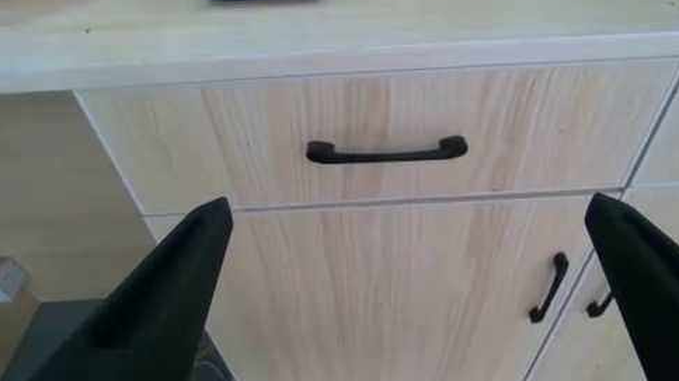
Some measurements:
What would the drawer at (206, 140) measure tip to tip? Reply in plain English.
0.450 meters end to end.
So how far away from us is the drawer at (206, 140) in this picture? Reply in plain English.
Somewhere near 0.357 meters.
